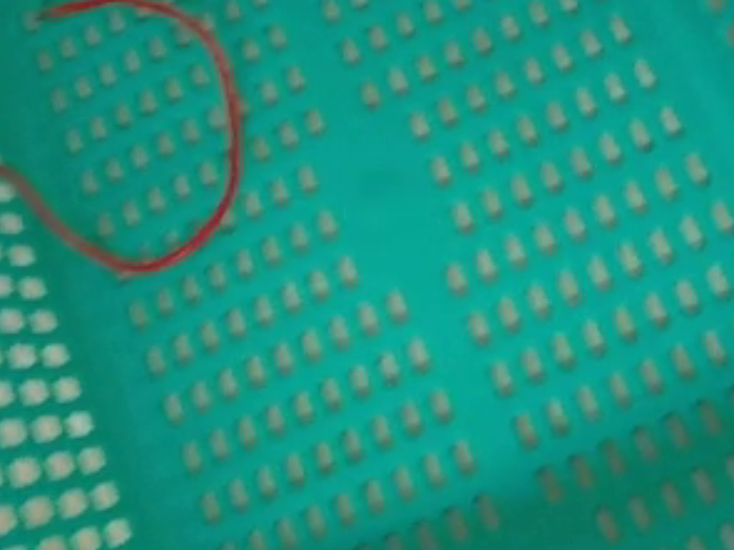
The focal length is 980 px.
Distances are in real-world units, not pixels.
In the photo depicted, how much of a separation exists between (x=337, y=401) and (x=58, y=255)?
9.6 centimetres

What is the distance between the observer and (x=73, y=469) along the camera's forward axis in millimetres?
259

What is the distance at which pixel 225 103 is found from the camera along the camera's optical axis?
29.5cm

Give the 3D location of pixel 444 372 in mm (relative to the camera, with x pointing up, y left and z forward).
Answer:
(-27, -21, 273)

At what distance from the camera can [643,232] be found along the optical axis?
0.887 ft

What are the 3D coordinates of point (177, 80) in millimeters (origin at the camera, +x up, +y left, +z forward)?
(60, 59, 301)

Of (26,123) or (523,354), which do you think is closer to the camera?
(523,354)

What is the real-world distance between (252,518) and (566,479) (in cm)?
8.7

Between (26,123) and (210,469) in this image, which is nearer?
(210,469)

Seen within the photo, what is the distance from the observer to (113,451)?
0.906 feet

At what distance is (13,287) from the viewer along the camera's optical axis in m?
0.27

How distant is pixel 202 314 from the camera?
0.29m

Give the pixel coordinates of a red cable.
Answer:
(237, 130)

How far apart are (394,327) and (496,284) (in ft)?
0.10

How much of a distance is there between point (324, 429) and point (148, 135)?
10.5cm

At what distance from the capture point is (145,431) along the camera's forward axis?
283 mm

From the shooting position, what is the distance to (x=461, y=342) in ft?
0.90

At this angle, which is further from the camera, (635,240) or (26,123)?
(26,123)
